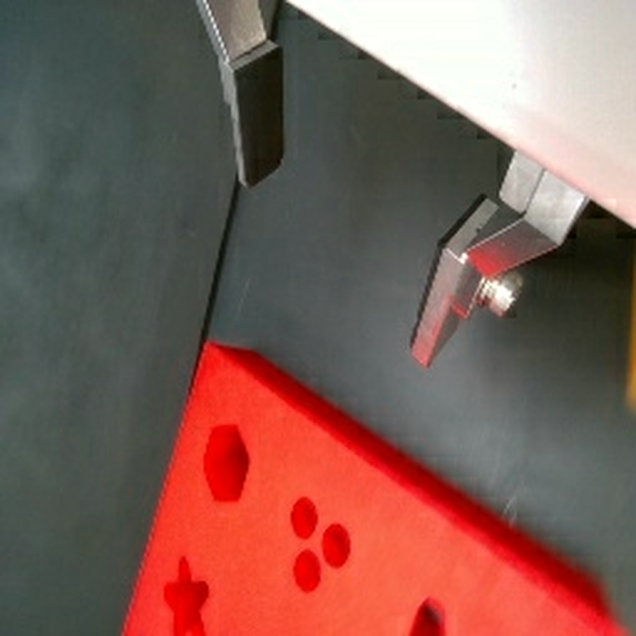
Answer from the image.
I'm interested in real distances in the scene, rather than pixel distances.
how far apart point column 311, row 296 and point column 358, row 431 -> 0.080m
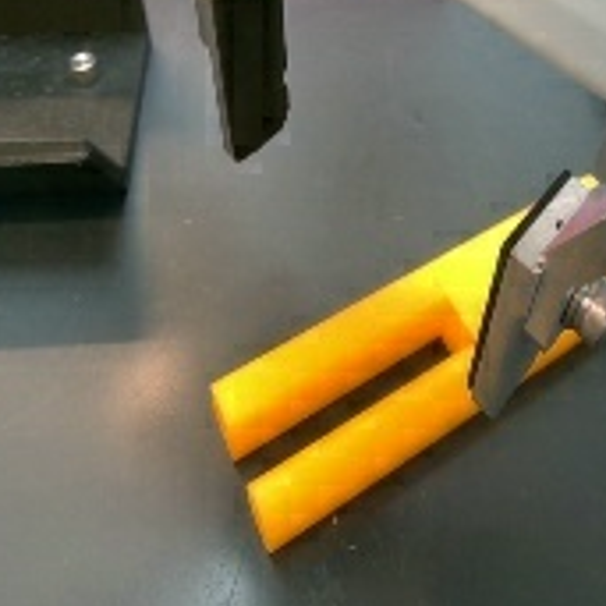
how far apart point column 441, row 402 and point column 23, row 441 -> 0.124m
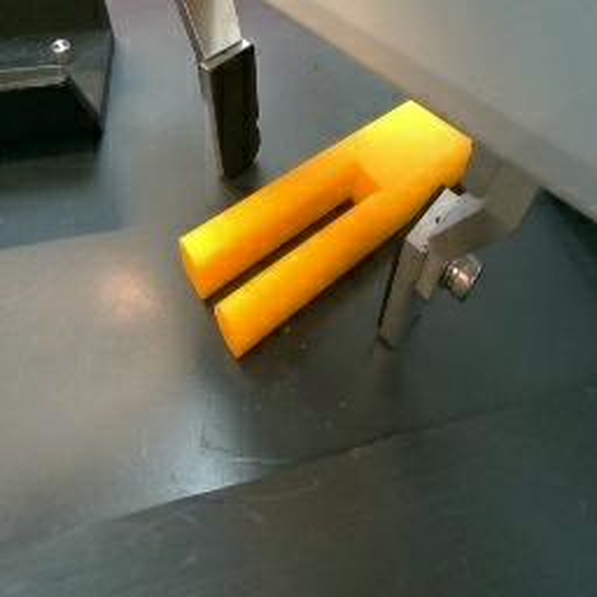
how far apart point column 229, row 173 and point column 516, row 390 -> 0.130m
